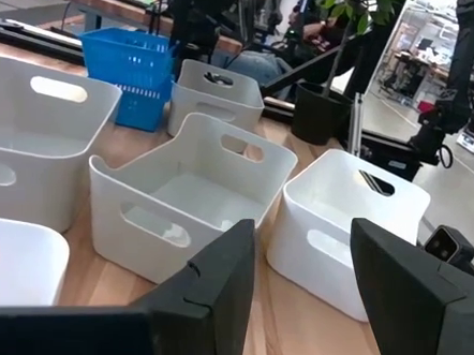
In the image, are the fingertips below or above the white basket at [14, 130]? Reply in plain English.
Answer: In the image, the fingertips are below the white basket at [14, 130].
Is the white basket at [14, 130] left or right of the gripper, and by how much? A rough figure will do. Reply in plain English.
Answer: Roughly 13 inches to the left for the white basket at [14, 130].
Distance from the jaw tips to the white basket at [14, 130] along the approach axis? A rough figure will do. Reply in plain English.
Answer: 12 inches.
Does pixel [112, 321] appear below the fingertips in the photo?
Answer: Yes.
